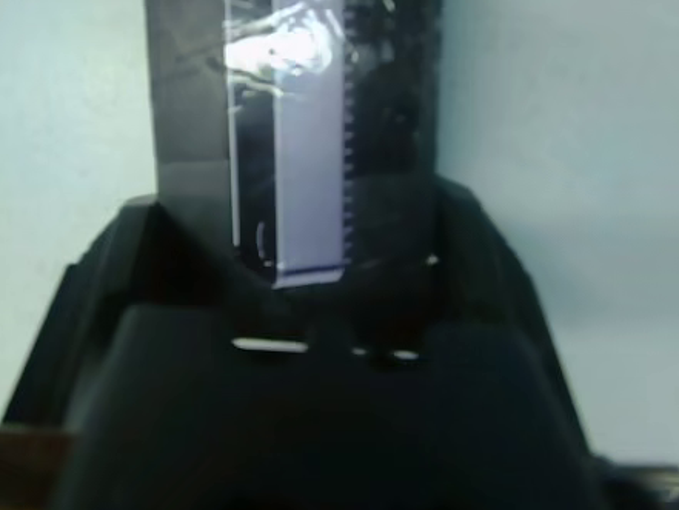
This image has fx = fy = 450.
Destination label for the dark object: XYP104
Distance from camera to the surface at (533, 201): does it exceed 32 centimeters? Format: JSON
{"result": false}

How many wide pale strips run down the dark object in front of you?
Just one.

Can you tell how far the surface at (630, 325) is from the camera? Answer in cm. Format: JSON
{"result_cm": 14.6}

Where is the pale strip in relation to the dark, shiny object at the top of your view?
The pale strip runs lengthwise along the middle of the dark, shiny object.

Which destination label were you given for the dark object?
The destination label for the dark object is XYP104.

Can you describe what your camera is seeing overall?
A dark, glossy object with a pale lengthwise strip and a row of small notches sits at the top centre, with a bright reflection on it. Black gripper parts fill the lower part of the view, and a pale, plain surface shows on both sides. The image is rather blurry.

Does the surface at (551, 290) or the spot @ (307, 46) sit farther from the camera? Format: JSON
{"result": "surface at (551, 290)"}

